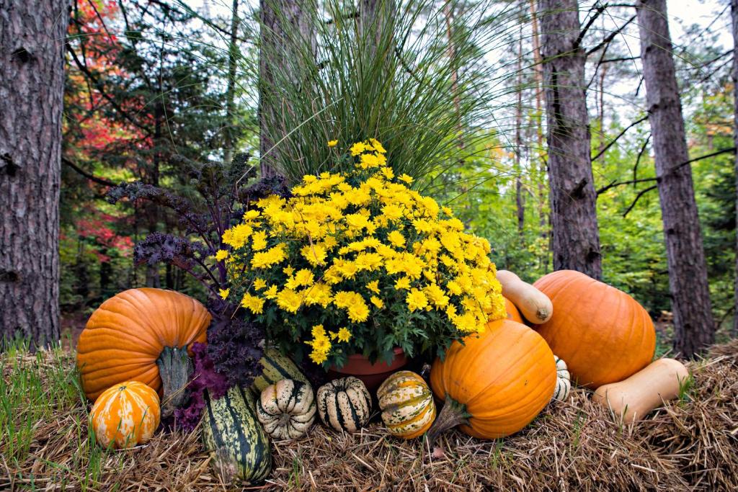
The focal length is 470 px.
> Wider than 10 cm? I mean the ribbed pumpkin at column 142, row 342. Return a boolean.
true
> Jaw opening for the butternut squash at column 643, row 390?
10.5 cm
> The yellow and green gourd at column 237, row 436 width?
12.7 cm
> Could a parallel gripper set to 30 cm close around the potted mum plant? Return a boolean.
false
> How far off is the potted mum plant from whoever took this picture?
95.8 cm
